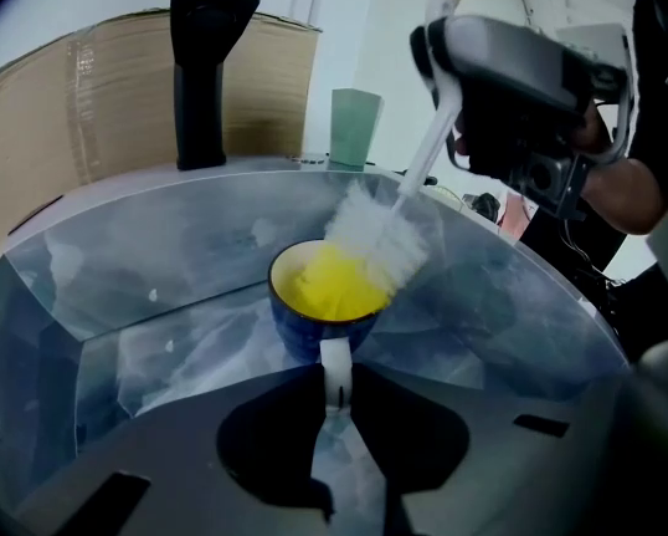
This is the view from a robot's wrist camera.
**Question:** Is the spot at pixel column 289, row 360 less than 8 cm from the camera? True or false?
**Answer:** false

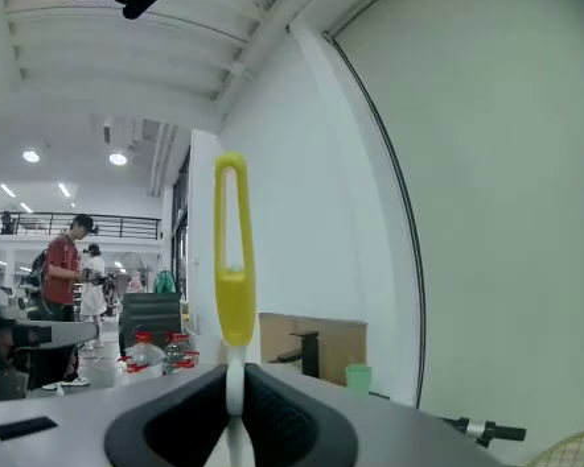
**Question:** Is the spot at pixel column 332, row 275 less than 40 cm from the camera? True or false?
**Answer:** false

